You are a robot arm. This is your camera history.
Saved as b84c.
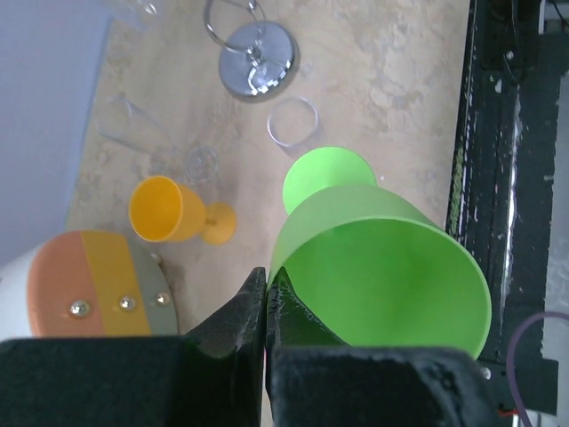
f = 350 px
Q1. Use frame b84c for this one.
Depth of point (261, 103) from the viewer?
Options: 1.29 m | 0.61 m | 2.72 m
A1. 0.61 m

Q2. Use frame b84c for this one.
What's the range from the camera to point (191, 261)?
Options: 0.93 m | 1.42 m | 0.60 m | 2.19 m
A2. 0.60 m

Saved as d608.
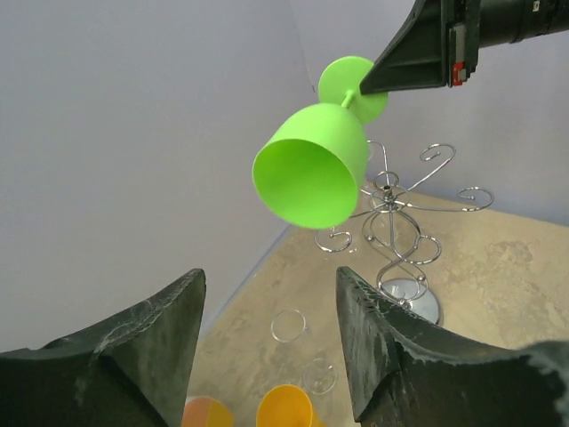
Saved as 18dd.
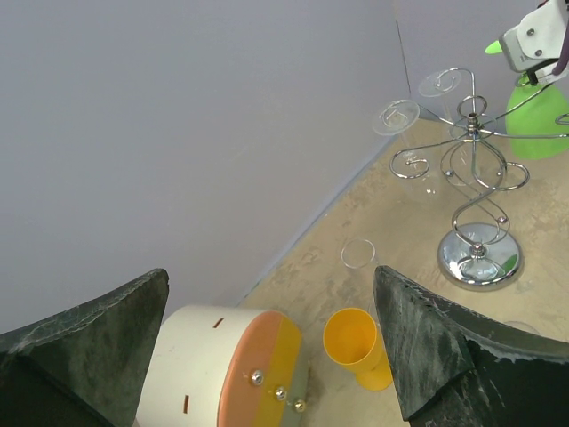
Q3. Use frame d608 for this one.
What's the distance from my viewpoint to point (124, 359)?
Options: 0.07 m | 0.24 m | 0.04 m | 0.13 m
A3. 0.07 m

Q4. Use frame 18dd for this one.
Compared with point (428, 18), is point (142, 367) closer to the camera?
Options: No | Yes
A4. Yes

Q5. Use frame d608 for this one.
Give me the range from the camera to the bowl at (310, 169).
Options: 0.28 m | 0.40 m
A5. 0.28 m

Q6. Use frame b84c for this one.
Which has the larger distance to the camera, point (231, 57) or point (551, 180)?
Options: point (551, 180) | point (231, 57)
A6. point (231, 57)

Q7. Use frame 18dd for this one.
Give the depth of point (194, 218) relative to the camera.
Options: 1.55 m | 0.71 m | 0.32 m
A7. 0.71 m

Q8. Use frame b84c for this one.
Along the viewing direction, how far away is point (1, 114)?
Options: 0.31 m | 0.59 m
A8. 0.59 m

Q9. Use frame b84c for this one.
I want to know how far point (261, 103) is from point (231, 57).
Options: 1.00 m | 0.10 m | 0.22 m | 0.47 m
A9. 0.10 m

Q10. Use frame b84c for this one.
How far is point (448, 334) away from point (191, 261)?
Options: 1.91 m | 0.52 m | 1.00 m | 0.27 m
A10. 0.52 m

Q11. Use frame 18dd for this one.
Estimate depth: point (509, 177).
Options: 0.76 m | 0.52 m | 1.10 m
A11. 0.76 m

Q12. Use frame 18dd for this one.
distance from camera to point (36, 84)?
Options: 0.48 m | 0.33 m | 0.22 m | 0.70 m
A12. 0.48 m

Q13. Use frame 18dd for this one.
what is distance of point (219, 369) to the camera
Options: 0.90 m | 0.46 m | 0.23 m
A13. 0.46 m

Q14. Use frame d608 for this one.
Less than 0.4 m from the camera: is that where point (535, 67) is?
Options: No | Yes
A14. No

